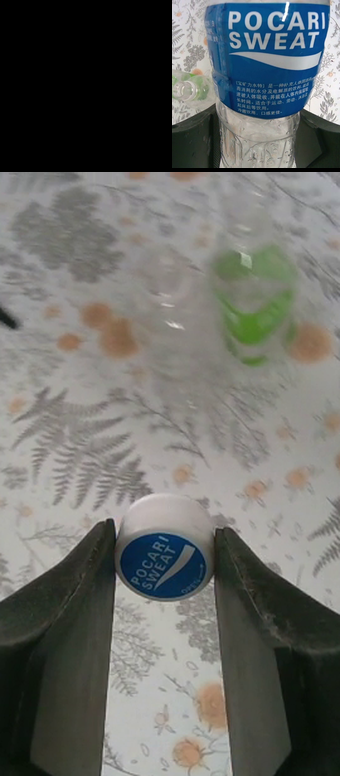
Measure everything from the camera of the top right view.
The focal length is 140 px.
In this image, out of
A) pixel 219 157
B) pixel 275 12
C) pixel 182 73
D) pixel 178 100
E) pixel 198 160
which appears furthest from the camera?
pixel 178 100

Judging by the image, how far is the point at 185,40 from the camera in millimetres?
405

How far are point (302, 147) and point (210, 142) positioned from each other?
0.209 ft

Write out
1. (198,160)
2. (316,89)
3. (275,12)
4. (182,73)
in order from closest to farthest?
(275,12)
(198,160)
(182,73)
(316,89)

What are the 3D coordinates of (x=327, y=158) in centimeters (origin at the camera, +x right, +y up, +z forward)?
(3.4, -3.5, 6.4)

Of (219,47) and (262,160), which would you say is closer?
(219,47)

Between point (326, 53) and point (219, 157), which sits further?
point (326, 53)

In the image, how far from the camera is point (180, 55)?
403 mm

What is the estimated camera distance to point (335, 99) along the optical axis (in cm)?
29.3

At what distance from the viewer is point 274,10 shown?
4.8 centimetres

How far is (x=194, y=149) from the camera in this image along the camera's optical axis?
0.071 metres

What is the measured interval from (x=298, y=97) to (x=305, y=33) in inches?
1.16

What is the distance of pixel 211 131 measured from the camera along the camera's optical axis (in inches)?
3.78

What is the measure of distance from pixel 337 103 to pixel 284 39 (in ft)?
0.972

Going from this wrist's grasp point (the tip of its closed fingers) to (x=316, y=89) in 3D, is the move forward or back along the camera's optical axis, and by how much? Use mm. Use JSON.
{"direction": "forward", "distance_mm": 155}

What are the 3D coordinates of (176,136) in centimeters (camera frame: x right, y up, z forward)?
(-3.2, -2.2, 5.6)

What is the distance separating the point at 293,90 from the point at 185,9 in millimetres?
486

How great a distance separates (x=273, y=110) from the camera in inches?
2.51

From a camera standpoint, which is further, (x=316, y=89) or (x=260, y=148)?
(x=316, y=89)

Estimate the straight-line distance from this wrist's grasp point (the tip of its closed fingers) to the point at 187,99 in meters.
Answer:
0.121

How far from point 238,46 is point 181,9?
485 mm

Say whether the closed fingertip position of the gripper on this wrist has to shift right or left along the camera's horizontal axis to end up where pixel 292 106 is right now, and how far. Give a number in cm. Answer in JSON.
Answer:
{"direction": "right", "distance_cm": 1.7}

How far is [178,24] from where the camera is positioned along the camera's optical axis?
418 millimetres

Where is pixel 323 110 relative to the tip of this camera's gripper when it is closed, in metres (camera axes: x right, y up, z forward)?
(0.145, -0.038, 0.147)

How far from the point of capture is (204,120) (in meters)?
0.086

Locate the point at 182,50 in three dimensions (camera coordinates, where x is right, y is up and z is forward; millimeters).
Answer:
(-218, 98, 403)

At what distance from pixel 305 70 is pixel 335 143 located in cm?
3.2
